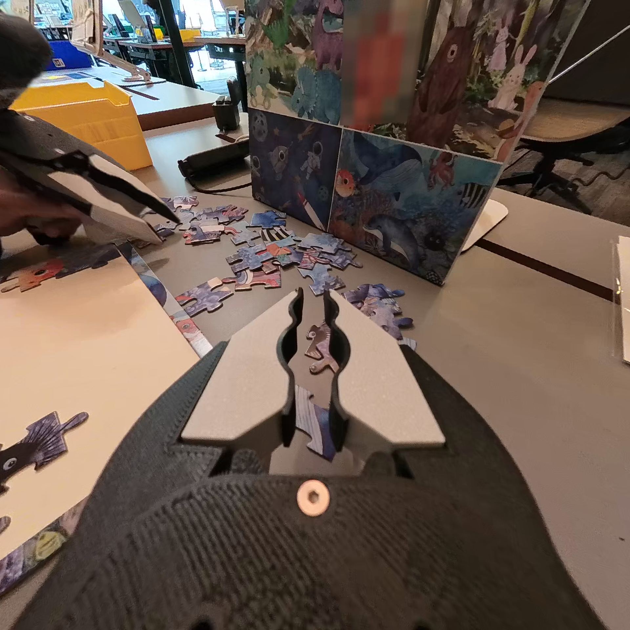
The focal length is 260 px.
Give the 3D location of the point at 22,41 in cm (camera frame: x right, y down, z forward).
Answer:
(-21.8, -20.4, 19.8)

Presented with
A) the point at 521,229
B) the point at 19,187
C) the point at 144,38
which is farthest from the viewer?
the point at 144,38

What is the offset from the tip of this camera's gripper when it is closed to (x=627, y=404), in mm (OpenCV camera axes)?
(218, 77, 32)

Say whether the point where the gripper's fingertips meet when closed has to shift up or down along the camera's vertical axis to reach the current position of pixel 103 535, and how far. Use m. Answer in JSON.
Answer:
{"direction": "down", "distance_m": 0.055}

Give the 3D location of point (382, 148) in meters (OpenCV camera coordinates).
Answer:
(0.063, -0.156, 0.247)

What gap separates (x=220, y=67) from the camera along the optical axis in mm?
4231

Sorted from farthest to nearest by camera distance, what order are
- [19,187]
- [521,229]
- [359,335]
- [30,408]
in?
[521,229] → [19,187] → [30,408] → [359,335]

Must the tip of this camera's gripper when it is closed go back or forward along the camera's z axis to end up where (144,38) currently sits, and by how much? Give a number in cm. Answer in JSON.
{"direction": "forward", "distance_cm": 313.3}

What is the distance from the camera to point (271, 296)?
0.859 feet

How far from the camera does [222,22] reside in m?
3.95

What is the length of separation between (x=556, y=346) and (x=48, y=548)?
35.8 centimetres

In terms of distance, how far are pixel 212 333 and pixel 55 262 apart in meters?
0.23

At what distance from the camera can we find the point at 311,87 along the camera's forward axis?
26.8cm

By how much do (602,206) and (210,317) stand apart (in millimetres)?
2649

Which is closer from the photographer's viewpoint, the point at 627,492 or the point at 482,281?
the point at 627,492

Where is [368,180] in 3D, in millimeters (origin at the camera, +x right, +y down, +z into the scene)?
(55, -137, 270)

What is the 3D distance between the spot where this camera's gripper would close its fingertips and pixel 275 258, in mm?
160

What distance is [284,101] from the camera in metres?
0.29

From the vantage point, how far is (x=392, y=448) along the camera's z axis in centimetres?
6.3

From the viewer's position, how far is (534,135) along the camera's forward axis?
205 millimetres

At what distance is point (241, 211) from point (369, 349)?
345 millimetres

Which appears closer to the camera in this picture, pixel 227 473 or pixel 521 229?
pixel 227 473

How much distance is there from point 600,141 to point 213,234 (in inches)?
80.52

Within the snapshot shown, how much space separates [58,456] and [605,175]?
3357 millimetres

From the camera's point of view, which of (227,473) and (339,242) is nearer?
(227,473)

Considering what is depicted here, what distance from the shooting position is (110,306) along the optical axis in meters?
0.25

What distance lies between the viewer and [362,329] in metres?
0.10
